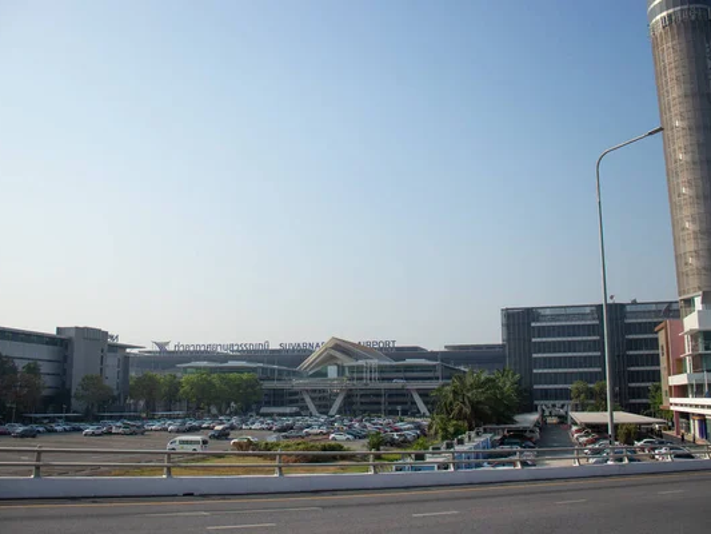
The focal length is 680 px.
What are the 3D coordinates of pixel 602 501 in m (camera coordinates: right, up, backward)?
(6.34, -6.02, -17.44)

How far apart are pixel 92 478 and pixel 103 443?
54388 millimetres

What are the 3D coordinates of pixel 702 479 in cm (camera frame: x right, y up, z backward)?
(1228, -754, -2400)

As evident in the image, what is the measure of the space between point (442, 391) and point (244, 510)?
5523 cm

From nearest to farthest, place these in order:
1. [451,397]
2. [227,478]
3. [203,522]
1. [203,522]
2. [227,478]
3. [451,397]

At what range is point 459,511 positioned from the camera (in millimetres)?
15019

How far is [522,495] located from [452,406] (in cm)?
4358

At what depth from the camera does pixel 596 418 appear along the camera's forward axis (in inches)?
2891

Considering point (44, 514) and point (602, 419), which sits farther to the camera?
point (602, 419)

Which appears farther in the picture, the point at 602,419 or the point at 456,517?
the point at 602,419

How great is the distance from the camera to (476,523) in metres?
13.4

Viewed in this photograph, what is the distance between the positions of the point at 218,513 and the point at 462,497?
274 inches

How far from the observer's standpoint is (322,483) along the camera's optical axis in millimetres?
18597

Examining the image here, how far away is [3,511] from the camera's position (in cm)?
1282

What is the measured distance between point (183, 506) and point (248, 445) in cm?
3925

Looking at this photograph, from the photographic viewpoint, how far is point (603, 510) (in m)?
15.6

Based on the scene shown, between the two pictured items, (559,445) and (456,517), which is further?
(559,445)

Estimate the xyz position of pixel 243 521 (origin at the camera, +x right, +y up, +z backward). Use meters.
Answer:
(-2.13, -4.84, -12.96)

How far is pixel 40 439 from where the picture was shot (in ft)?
233

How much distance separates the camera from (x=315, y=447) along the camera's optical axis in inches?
1857

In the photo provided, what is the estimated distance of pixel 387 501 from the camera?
54.8 ft

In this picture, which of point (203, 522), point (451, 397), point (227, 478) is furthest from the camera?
point (451, 397)

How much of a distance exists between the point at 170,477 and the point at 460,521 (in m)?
7.19
